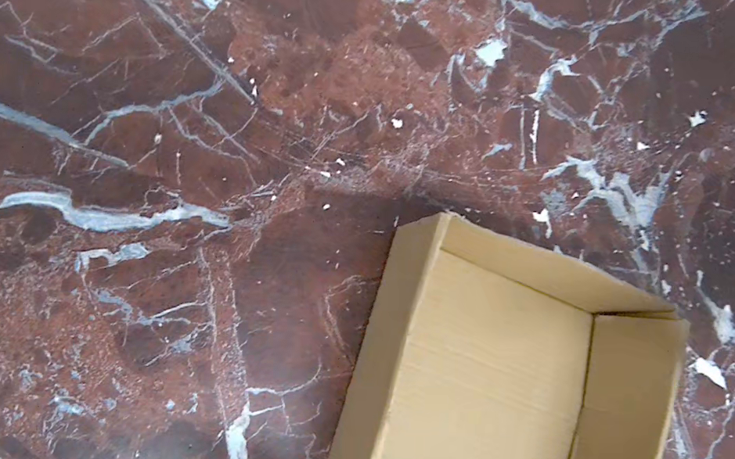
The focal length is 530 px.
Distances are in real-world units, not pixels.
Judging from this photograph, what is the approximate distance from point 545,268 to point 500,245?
3.4cm

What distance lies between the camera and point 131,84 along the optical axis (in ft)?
0.877

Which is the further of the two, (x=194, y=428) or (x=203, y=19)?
(x=203, y=19)

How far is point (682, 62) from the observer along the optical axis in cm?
41.2

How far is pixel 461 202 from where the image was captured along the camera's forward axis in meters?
0.334

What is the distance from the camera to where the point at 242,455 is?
26.4 centimetres

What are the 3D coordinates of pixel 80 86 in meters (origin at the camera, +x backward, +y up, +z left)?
(-0.257, 0.069, 0.150)

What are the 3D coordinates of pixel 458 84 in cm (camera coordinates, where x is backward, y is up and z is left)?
(-34.3, 8.0, -5.0)

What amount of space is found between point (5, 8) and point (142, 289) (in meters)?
0.151

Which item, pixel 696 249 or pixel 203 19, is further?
pixel 696 249

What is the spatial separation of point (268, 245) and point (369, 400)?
0.305ft

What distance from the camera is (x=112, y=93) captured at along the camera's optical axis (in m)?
0.263

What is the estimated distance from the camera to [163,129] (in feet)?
0.889

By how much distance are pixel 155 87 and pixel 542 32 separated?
24.5 cm

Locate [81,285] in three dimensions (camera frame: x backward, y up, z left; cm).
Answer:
(-24.4, -2.7, 14.5)

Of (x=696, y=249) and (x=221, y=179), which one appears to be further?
(x=696, y=249)

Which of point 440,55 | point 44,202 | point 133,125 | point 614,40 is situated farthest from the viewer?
point 614,40

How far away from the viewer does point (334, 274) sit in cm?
29.7

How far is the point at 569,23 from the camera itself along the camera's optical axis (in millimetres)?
380

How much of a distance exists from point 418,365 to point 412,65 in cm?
16.6

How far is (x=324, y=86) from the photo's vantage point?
0.309 meters

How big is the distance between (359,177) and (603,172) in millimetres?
166

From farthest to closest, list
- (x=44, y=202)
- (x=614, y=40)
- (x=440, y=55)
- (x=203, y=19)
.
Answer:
1. (x=614, y=40)
2. (x=440, y=55)
3. (x=203, y=19)
4. (x=44, y=202)
